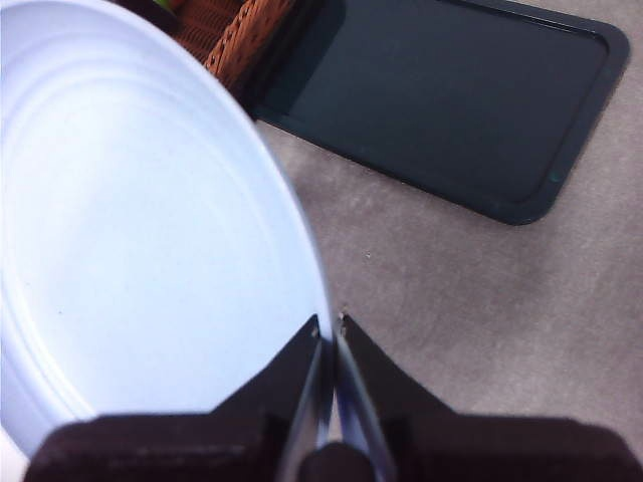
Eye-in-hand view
depth difference (the surface at (478,190) farther than the blue plate at (142,231))	15.3 cm
depth difference (the surface at (354,177) farther than the surface at (6,39))	20.4 cm
depth difference (the black tray at (442,90) farther than the surface at (525,356))	6.3 cm
depth difference (the surface at (385,135) farther than the surface at (235,418))	29.5 cm
